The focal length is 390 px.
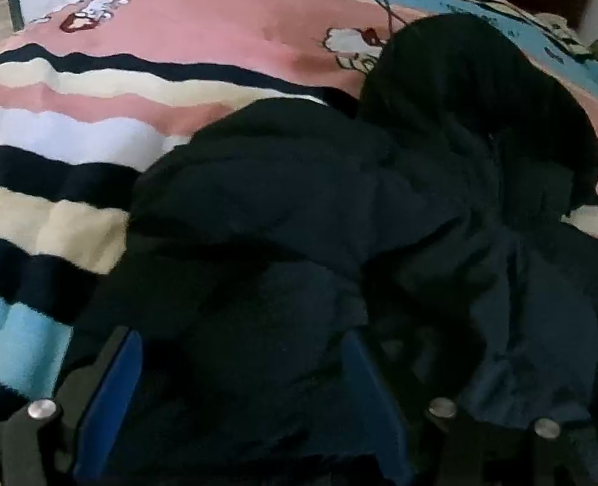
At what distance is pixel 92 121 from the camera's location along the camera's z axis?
11.10 inches

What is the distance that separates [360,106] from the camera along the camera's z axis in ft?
1.118

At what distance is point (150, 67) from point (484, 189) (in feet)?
1.116

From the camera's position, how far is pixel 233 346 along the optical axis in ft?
0.533

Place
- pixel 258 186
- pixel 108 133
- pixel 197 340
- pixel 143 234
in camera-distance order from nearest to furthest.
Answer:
pixel 197 340 < pixel 143 234 < pixel 258 186 < pixel 108 133

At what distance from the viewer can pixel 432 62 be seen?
11.65 inches

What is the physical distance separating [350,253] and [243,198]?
2.62 inches

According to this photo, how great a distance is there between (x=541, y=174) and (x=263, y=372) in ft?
1.077

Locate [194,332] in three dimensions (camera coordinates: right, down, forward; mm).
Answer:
(-46, 40, 166)

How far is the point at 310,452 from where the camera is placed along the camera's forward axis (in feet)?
0.488

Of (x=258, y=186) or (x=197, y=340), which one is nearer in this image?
(x=197, y=340)

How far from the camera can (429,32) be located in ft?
1.042

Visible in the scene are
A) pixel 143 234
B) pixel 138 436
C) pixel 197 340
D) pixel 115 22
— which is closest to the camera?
pixel 138 436

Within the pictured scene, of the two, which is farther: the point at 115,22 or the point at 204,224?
the point at 115,22

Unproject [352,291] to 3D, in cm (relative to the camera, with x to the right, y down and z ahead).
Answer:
(2.9, 2.6, 20.5)

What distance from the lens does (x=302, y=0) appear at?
60.0 centimetres

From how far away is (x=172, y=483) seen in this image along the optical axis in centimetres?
12.7

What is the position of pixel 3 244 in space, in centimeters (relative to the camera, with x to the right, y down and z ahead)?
(-19.7, 0.2, 20.4)

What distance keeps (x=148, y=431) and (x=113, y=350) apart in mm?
71

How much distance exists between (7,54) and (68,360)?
1.366ft

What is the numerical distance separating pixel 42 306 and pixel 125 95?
217 mm

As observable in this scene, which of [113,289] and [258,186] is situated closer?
[113,289]

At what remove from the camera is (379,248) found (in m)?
0.222
